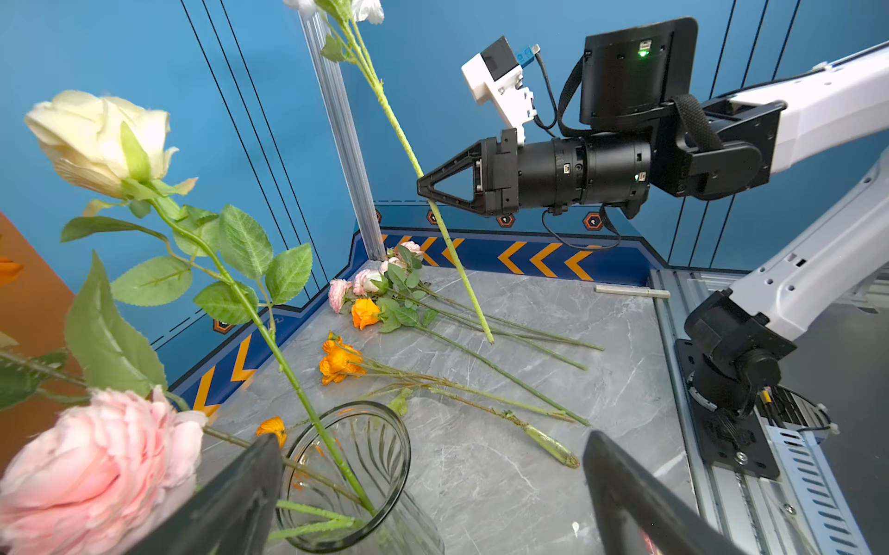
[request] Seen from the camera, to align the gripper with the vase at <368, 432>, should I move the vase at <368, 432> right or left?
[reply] right
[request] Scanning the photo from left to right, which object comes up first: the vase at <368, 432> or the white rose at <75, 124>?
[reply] the white rose
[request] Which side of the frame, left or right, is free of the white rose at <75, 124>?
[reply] right
